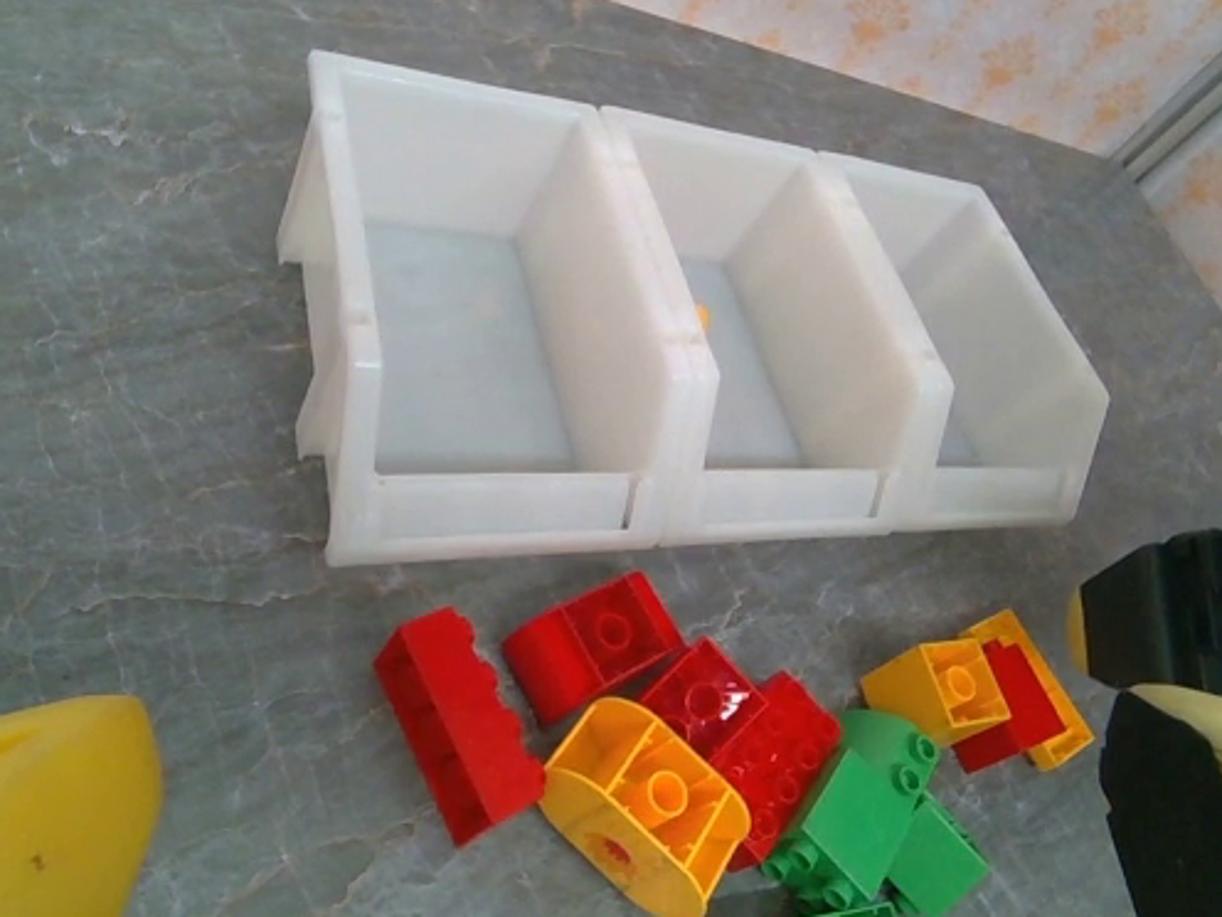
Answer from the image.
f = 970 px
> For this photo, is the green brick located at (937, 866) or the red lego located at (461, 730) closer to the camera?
The red lego
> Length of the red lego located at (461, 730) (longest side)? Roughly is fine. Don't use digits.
Six centimetres
